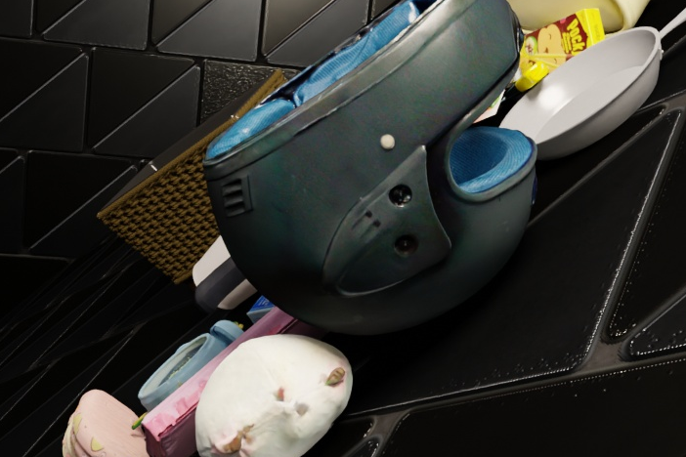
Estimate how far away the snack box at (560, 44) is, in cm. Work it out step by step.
Edges: (516, 77), (601, 19)
True size ≈ 12.9 cm
Size in pixels = √((601 - 516)² + (77 - 19)²) = 103 px
Focal length ≈ 900 px
Depth = focal length · true size / size in pixels = 900 · 12.9 / 103 = 112.7 cm
